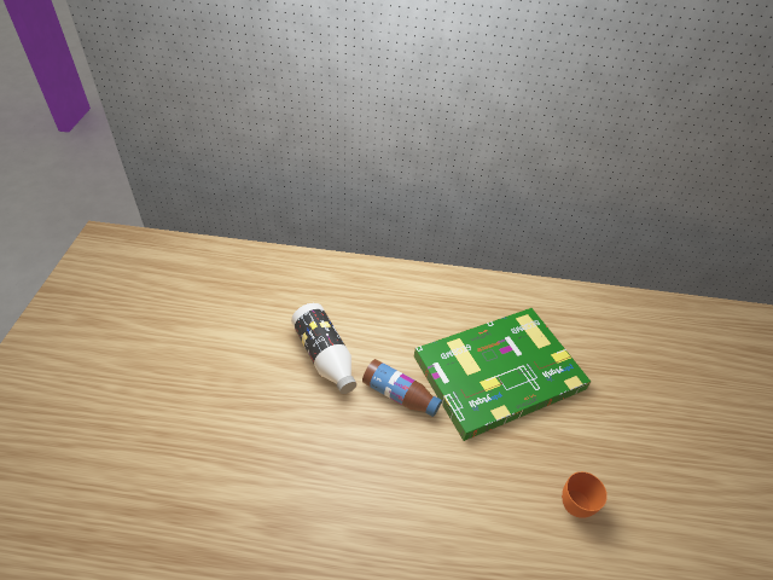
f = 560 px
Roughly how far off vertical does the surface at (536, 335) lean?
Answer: 90°
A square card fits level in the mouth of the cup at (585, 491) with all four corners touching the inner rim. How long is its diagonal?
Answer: 5.3 centimetres
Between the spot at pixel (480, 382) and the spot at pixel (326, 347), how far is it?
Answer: 25.6 centimetres
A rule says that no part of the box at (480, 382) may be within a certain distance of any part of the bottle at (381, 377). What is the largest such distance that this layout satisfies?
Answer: 0.6 centimetres
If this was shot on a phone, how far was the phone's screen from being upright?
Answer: 48°
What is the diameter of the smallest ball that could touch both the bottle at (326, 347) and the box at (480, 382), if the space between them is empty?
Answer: 11.0 centimetres
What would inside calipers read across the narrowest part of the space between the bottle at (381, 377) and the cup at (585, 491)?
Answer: 21.3 centimetres
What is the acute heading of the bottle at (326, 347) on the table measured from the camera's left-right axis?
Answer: 61°
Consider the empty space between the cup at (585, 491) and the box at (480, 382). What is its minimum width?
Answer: 12.4 centimetres
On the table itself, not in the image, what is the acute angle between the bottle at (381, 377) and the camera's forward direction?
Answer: 62°
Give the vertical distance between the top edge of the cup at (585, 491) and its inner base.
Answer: 4.6 centimetres
